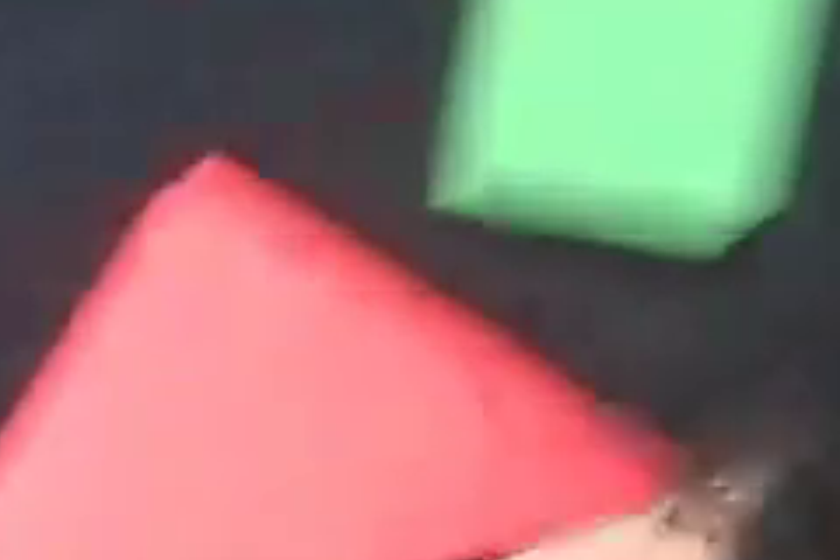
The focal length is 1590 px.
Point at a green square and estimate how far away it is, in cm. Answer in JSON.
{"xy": [649, 1], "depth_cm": 17.4}
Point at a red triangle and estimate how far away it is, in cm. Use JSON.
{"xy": [267, 425], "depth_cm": 17.1}
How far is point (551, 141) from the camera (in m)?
0.173
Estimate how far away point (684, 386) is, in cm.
18.6
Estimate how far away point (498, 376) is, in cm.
18.0
